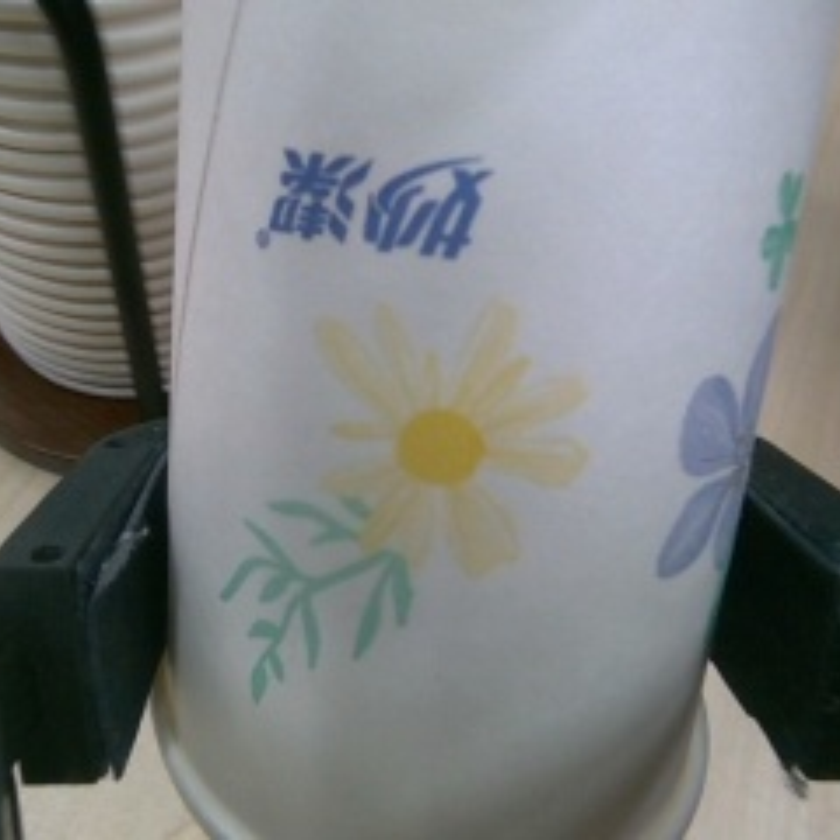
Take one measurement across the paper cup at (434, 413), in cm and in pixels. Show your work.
True size ≈ 4.7 cm
Edge pixels: (176, 402), (749, 428)
Size in pixels = √((749 − 176)² + (428 − 402)²) = 574 px
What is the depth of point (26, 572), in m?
0.062
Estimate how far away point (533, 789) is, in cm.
6.2
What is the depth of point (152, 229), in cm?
14.8
